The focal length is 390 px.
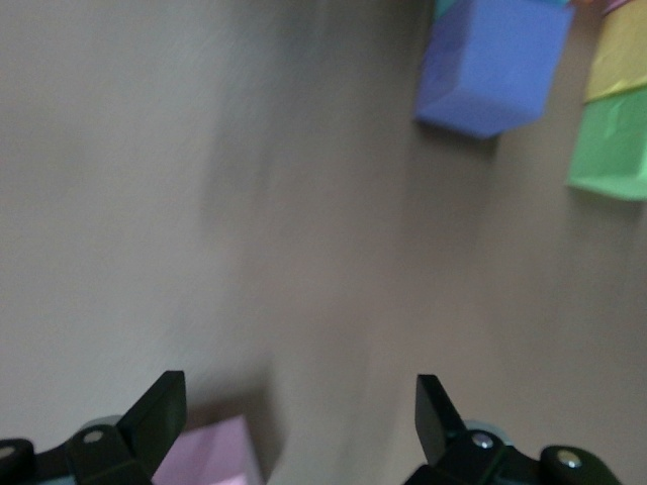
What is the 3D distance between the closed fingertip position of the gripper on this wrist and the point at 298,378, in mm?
116

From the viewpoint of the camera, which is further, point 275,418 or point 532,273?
point 532,273

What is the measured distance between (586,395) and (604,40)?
278 mm

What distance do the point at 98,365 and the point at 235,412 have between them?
0.094 metres

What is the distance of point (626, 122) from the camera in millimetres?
257

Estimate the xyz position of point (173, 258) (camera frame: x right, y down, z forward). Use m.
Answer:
(-0.098, 0.007, 0.251)

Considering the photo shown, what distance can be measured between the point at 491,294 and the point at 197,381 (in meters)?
0.222

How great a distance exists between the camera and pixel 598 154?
0.272 m

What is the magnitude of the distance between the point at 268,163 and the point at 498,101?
0.467 feet

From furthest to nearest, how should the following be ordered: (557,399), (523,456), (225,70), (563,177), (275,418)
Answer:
(557,399)
(563,177)
(275,418)
(225,70)
(523,456)

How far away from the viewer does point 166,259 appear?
0.250 m

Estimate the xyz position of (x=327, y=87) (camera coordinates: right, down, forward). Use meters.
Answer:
(0.000, -0.105, 0.257)

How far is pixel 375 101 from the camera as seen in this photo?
0.264 m

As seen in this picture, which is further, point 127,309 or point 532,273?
point 532,273

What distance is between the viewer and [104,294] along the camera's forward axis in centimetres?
24.6

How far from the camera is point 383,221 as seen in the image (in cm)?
27.5

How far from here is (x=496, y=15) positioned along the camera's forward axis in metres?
0.213

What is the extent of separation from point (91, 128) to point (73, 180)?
33mm

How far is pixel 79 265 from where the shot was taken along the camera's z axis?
0.241 m

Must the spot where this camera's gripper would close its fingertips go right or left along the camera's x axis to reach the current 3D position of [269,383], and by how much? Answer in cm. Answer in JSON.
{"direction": "left", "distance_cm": 2.9}

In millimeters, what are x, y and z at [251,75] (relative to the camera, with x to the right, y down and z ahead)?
(-48, -109, 247)

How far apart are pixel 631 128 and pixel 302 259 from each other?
9.11 inches

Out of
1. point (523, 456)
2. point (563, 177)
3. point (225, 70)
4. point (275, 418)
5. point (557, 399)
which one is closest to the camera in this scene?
point (523, 456)

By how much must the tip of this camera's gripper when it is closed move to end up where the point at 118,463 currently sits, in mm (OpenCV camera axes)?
(-38, -12, -74)

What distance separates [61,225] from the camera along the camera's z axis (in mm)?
237

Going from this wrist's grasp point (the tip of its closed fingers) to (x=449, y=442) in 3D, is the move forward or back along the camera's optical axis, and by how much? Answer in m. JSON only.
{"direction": "back", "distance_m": 0.052}
